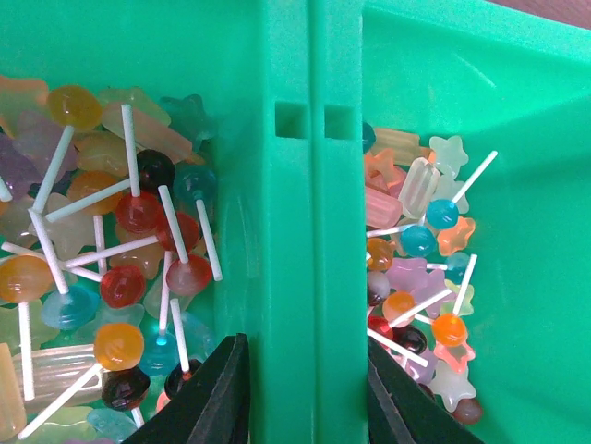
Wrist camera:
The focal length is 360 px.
camera depth of pixel (67, 328): 12 cm
pixel (321, 227) z distance from camera: 8 cm
nearer to lens (pixel (407, 331) / pixel (519, 74)): Pixel (519, 74)
